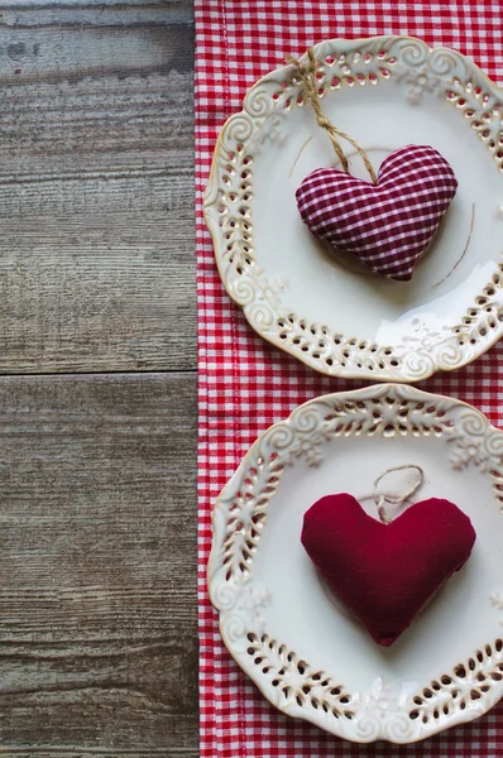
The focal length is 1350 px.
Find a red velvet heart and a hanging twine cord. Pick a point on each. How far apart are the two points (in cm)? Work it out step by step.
Red velvet heart: pixel (386, 557), depth ≈ 71.3 cm
Hanging twine cord: pixel (321, 116), depth ≈ 74.5 cm
Gap in the image plane ≈ 24.2 cm
Depth gap = 74.5 - 71.3 = 3.2 cm
Distance = sqrt(gap in the image plane^2 + depth gap^2) = sqrt(24.2^2 + 3.2^2) = 24.4 cm
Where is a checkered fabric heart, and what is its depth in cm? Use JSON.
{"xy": [382, 209], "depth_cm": 72.6}
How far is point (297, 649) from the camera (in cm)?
73.4
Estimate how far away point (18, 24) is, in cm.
76.8
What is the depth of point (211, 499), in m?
0.747
